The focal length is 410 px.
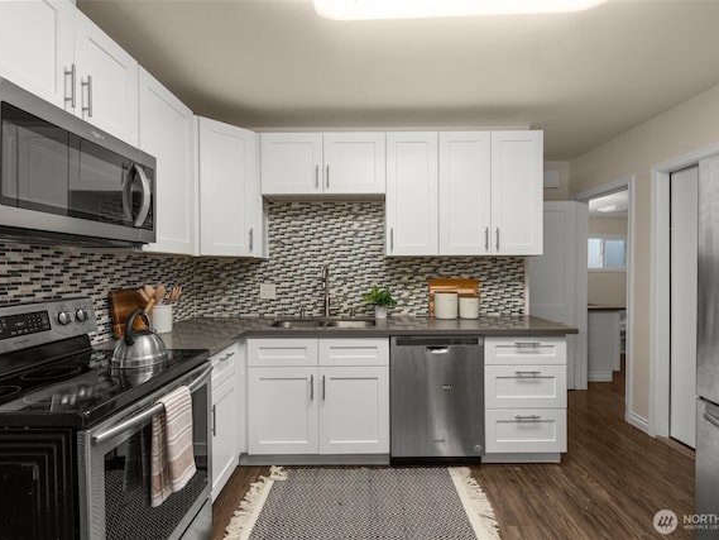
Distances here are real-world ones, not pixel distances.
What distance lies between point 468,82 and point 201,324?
7.65ft

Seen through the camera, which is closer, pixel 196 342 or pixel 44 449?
pixel 44 449

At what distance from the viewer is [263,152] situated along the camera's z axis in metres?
2.95

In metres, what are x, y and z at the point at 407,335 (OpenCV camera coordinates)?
(0.30, 0.41, 2.57)

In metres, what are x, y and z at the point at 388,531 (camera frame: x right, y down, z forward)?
(0.14, 1.26, 1.99)

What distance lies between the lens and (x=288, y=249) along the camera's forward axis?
10.7 ft

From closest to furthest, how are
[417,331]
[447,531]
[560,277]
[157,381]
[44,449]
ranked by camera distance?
[44,449]
[157,381]
[447,531]
[417,331]
[560,277]

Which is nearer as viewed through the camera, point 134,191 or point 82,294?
point 134,191

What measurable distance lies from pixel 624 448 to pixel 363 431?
188 cm

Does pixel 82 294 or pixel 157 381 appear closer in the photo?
pixel 157 381

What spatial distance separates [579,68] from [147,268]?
9.32ft

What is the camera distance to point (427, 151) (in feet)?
9.61

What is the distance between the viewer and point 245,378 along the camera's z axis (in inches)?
103

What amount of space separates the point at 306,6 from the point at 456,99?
1.26 m

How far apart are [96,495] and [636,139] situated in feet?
13.3

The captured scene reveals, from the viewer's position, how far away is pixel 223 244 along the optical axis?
8.94 feet

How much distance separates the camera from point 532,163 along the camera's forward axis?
9.55 ft

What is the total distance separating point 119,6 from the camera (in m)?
1.79

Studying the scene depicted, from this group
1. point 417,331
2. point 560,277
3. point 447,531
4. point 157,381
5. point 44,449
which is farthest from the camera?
point 560,277

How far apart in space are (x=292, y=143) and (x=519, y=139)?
1610 mm

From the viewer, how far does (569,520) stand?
80.9 inches

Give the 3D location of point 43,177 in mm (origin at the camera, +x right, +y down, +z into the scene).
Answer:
(-918, -268, 1215)

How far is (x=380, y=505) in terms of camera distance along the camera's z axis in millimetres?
2206
